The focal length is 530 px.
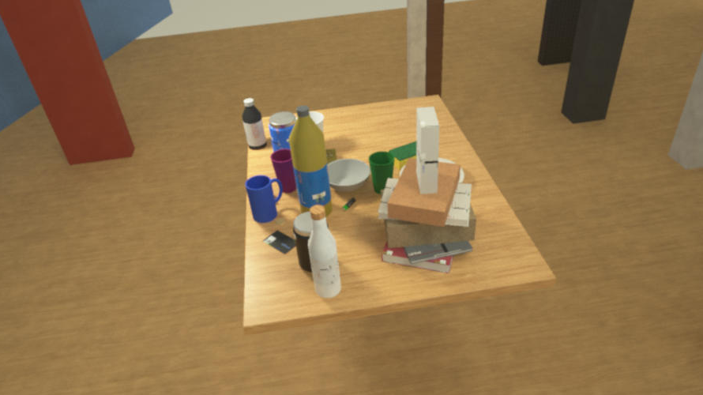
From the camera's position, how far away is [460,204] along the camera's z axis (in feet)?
4.049

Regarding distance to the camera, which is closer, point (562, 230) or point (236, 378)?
point (236, 378)

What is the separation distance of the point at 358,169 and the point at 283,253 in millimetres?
377

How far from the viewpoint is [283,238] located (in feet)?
4.489

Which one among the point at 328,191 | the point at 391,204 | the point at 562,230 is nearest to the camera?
the point at 391,204

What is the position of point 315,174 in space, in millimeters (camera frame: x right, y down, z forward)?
(-91, -57, 1337)

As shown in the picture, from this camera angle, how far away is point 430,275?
1.226m

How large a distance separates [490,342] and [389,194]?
1171mm

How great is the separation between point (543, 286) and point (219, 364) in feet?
4.796

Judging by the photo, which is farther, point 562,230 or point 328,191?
point 562,230

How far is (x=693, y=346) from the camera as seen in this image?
6.837 feet

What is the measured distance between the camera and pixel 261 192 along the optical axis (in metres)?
1.366

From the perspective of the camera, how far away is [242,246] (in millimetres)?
2755

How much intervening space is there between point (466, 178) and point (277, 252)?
586mm

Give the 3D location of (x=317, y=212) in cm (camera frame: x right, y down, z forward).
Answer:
(-6.8, 3.1, 106.9)

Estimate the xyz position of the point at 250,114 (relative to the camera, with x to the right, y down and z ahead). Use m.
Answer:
(-0.318, -0.263, 1.667)

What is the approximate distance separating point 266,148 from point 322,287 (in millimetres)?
710

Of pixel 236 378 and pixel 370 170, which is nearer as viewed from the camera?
pixel 370 170

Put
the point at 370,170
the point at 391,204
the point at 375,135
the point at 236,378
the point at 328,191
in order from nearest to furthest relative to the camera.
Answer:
the point at 391,204 → the point at 328,191 → the point at 370,170 → the point at 375,135 → the point at 236,378

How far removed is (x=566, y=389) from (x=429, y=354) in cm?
52.4

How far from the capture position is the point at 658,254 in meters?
2.498

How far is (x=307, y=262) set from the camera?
4.055 feet

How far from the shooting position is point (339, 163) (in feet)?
5.132
